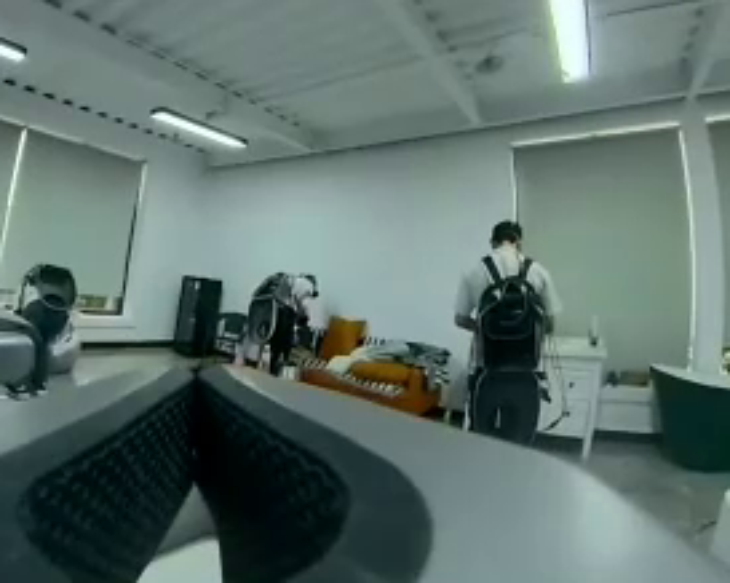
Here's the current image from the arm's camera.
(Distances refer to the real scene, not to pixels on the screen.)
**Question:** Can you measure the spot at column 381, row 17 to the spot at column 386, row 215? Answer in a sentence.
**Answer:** I'd say 2.37 metres.

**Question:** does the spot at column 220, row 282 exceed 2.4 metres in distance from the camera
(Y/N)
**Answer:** Y

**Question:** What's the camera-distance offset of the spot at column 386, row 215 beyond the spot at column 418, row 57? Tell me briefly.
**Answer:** 1.62 metres more distance.

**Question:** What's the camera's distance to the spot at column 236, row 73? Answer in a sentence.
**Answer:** It's roughly 3.03 metres from the lens.

